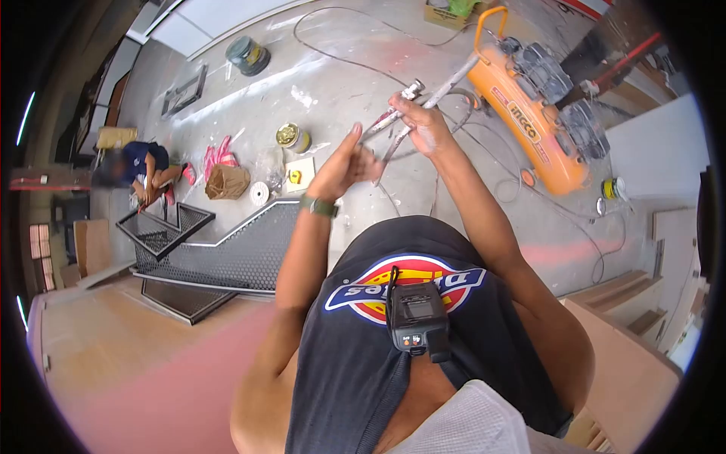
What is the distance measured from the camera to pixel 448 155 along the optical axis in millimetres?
352

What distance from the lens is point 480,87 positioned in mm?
1094

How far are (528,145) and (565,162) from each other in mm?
251

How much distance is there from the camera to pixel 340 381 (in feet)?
0.571

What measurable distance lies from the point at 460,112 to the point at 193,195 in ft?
7.483

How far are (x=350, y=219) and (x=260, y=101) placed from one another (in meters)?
1.203

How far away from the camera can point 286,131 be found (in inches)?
51.60

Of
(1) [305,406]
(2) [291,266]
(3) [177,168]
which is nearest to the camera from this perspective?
(1) [305,406]

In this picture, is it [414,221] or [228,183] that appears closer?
[414,221]

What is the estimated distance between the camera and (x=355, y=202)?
1509mm

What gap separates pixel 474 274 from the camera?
0.265m

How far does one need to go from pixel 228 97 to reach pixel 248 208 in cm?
107.0

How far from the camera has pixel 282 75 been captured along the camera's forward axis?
4.961 ft

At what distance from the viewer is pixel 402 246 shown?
0.341 meters

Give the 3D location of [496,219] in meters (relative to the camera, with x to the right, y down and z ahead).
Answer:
(0.234, -0.012, 0.357)

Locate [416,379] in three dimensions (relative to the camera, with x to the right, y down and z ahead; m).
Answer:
(0.047, 0.134, 0.168)

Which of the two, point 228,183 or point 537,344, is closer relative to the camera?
point 537,344

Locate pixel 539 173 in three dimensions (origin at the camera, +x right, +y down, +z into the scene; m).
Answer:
(1.089, -0.323, 1.090)

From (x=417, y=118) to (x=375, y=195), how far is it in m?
1.155

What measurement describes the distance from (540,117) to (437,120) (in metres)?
1.040

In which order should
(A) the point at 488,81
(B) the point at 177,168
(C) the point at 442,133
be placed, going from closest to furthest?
(C) the point at 442,133, (A) the point at 488,81, (B) the point at 177,168

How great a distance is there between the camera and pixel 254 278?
4.973 feet

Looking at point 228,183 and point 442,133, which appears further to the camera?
point 228,183
